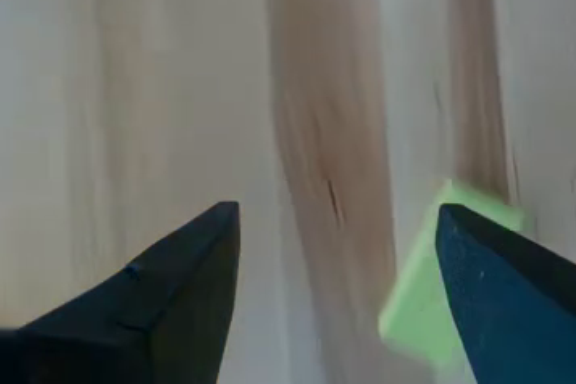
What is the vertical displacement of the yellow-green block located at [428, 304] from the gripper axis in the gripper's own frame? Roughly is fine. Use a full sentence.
In the tool frame, the yellow-green block located at [428, 304]'s up/down displacement from the approach line is 0.07 m down.

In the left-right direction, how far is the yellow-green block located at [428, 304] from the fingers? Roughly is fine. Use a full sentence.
Compared with the fingertips, the yellow-green block located at [428, 304] sits off to the side by 0.04 m to the right.

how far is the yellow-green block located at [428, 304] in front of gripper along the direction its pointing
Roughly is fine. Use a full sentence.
To be level with the yellow-green block located at [428, 304], the gripper must still advance 0.07 m.

